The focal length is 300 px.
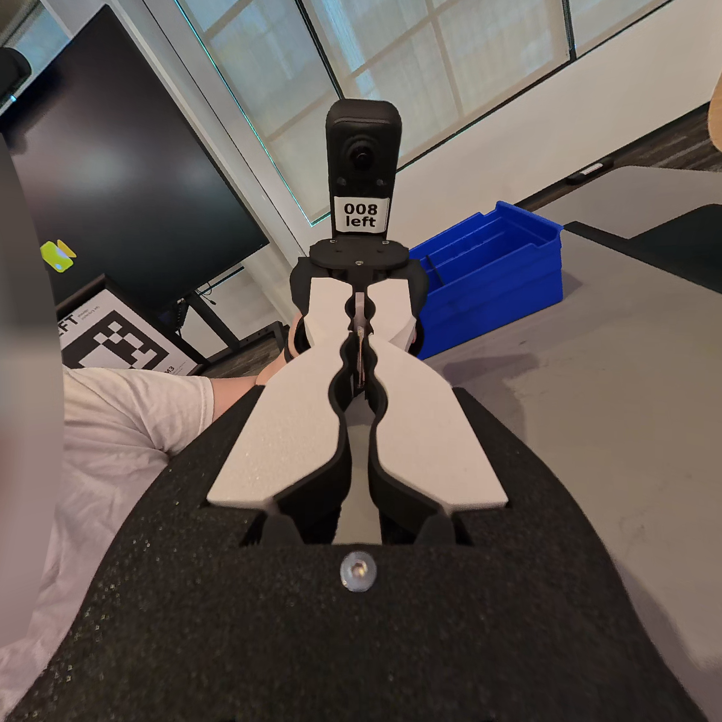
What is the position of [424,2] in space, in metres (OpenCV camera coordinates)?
(0.422, -2.393, 2.020)

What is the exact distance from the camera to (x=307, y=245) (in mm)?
2809

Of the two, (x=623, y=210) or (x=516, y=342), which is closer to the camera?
(x=516, y=342)

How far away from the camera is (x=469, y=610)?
0.146 ft

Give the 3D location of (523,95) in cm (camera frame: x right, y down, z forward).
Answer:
(118.4, -193.6, 221.0)

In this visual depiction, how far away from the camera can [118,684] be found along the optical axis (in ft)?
0.124

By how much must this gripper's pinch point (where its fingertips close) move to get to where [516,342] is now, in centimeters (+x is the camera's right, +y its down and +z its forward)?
(20.3, -1.4, 25.1)

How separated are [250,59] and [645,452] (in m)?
3.134

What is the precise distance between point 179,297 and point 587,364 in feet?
6.350

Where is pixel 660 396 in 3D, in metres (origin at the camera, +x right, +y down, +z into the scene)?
(0.257, 0.030, 0.260)

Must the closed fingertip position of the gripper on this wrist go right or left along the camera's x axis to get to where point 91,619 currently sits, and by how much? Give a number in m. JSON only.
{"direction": "left", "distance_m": 0.040}

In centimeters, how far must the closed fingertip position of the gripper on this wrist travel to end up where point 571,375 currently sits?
28.3

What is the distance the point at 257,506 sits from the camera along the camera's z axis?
62 millimetres

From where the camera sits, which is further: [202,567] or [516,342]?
[516,342]

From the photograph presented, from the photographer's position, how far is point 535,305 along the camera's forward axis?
0.409 m

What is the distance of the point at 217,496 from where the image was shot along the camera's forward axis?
0.063 meters

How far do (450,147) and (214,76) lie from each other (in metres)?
1.803

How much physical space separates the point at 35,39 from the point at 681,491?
12.672 feet

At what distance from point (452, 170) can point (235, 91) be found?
1.760 meters

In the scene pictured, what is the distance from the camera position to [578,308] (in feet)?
1.255

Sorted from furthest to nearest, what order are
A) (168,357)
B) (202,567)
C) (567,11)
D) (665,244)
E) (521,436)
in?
(567,11) → (168,357) → (665,244) → (521,436) → (202,567)

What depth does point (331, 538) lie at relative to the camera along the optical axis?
31.4cm

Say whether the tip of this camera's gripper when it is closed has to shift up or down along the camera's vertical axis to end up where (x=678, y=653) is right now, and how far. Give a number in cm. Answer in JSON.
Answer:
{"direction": "down", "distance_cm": 16.7}

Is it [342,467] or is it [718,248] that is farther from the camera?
[718,248]

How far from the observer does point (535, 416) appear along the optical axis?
30.5cm

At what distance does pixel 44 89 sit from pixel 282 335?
54.94 inches

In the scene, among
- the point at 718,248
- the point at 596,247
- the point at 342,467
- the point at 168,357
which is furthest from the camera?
the point at 168,357
